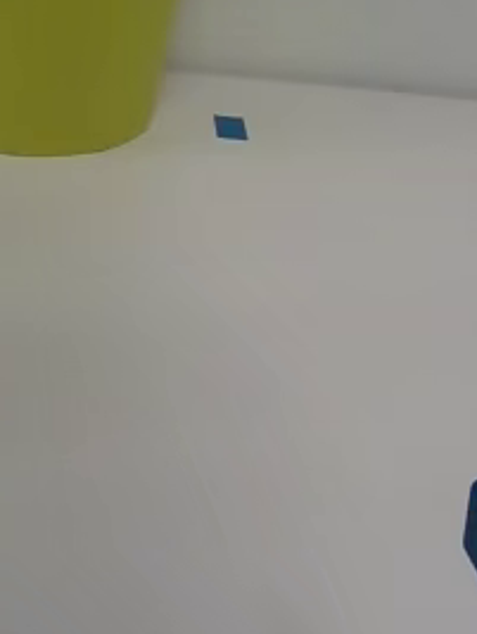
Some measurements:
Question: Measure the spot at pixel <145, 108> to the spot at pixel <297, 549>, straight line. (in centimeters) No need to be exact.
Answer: 32 centimeters

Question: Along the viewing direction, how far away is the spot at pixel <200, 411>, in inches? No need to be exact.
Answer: 13 inches

